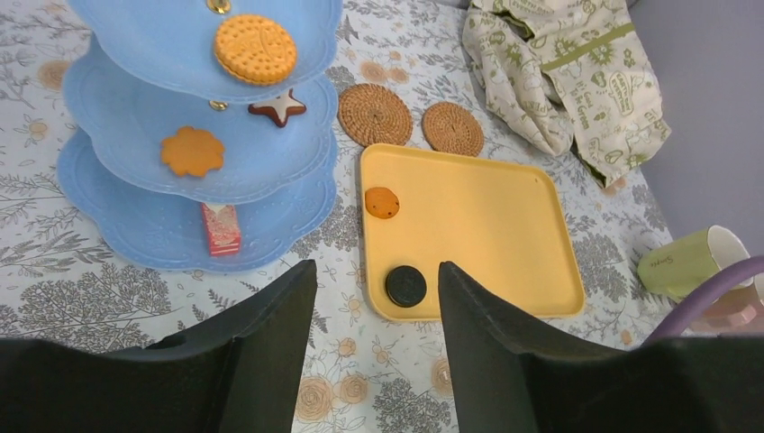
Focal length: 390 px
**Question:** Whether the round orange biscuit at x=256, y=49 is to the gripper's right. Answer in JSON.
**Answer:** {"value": false}

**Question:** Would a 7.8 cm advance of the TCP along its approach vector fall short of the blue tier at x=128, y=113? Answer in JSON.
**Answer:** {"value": true}

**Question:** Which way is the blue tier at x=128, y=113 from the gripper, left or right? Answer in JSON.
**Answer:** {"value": "left"}

